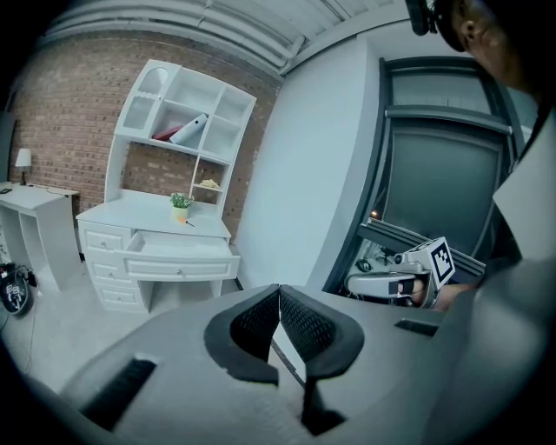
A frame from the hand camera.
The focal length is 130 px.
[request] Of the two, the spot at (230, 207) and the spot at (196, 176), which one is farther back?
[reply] The spot at (230, 207)
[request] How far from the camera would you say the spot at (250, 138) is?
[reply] 52.5 inches
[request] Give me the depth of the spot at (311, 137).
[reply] 31.4 inches
